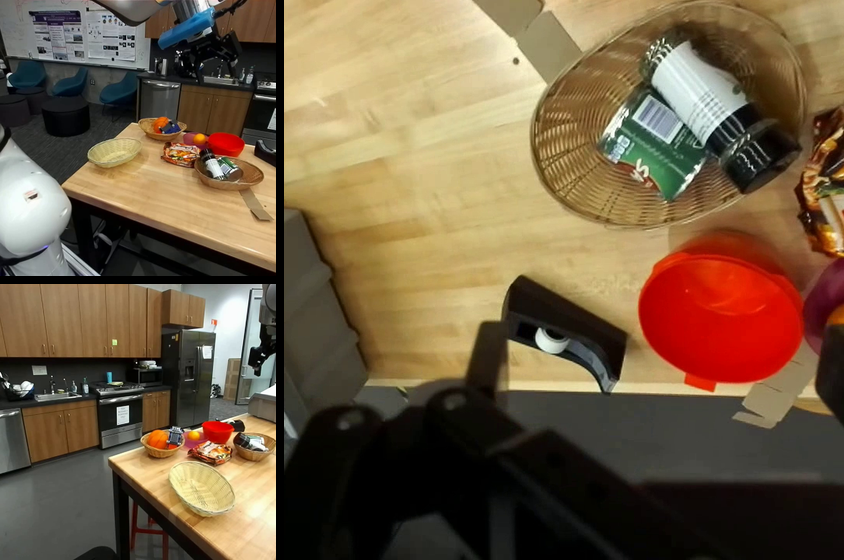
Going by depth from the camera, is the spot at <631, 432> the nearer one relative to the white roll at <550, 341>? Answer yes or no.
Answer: no
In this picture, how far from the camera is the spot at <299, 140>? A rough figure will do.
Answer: 659 millimetres
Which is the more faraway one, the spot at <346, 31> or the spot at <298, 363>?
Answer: the spot at <298, 363>
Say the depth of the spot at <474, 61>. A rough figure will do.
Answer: 520 millimetres
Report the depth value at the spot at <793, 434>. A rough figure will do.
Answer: 1674 millimetres
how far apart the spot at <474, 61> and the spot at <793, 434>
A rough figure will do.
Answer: 1523 millimetres
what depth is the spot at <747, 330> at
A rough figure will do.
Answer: 555 millimetres
